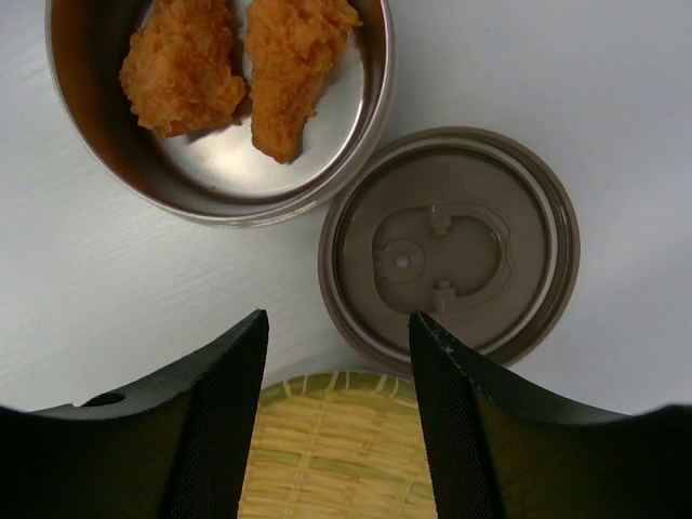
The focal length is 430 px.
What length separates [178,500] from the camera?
72 mm

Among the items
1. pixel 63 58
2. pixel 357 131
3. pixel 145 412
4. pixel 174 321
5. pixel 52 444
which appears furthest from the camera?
pixel 174 321

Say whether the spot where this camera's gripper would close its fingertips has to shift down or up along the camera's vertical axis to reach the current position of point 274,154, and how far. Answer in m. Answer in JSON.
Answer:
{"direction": "up", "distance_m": 0.065}

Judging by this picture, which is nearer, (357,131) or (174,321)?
(357,131)

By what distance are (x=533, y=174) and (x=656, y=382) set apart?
0.134m

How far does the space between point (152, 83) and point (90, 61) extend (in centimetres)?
2.5

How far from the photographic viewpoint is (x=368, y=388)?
0.642 feet

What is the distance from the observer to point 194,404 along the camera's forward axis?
7.8 centimetres

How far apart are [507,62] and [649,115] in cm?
7.1

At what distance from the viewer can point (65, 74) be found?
0.454ft

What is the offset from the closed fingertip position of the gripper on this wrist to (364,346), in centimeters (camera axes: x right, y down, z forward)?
(1.3, 1.9, 5.1)

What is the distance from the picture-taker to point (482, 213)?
7.69 inches

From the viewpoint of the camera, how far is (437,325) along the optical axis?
0.434ft

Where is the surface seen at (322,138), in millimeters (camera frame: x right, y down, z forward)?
(-10, -55, 187)

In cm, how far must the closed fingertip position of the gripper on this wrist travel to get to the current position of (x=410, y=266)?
6.5

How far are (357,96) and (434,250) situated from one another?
0.255ft

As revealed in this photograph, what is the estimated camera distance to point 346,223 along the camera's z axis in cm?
19.5

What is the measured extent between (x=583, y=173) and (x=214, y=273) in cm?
18.2

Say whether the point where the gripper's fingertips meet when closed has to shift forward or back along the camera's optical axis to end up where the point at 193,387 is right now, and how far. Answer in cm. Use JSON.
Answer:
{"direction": "back", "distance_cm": 6.6}

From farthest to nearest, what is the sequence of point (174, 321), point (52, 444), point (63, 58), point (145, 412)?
1. point (174, 321)
2. point (63, 58)
3. point (145, 412)
4. point (52, 444)

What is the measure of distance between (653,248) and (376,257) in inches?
5.39

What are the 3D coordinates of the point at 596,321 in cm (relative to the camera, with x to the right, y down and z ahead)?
(12.7, 3.0, 21.3)

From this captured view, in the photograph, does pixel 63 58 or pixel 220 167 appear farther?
pixel 220 167

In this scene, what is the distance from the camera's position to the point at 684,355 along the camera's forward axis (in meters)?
0.218

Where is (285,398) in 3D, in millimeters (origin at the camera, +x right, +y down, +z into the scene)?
(-28, 63, 198)

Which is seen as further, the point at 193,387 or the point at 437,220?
the point at 437,220

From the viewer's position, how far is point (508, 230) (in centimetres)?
19.7
